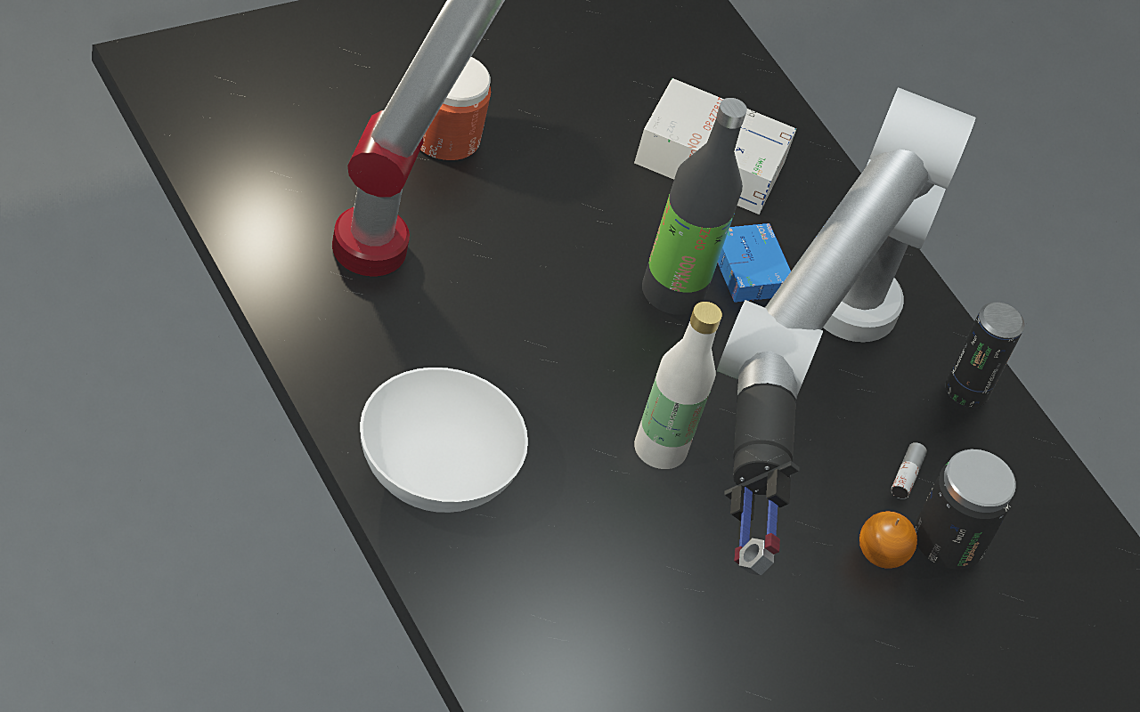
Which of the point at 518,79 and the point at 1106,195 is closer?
the point at 518,79

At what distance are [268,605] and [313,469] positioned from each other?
254 mm

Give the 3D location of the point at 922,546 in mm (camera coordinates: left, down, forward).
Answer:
(-384, 207, 2586)

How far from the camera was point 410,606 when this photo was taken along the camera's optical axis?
243.1 centimetres

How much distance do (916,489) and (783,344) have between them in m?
0.254

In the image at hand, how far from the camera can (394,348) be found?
2.646 meters

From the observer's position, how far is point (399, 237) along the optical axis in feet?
8.882

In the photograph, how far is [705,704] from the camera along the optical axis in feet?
7.943

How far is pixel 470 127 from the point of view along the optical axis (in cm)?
280.9

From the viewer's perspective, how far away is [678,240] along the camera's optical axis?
2669mm

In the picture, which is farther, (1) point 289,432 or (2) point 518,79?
(1) point 289,432

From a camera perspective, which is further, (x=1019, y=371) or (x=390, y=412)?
(x=1019, y=371)

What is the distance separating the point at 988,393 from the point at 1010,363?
1.227 metres

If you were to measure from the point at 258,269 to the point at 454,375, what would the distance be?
0.288 metres

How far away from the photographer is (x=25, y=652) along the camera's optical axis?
3.248m

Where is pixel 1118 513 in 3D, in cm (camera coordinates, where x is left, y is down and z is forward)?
(-62.1, 17.8, 268.6)

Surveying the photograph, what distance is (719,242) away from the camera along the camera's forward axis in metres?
2.676
